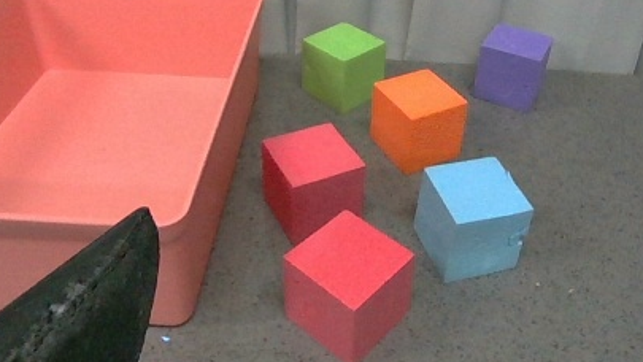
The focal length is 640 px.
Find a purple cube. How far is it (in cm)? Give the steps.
Position in the image: (513, 53)
Edges: (501, 103), (521, 28)
Size in the image = √((521 - 501)² + (103 - 28)²) = 78 px
Actual size ≈ 8.1 cm
Depth = focal length · actual size / size in the image = 640 · 8.1 / 78 = 66.5 cm
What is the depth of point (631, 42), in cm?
71.1
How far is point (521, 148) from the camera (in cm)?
60.2
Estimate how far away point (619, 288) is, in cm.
46.0
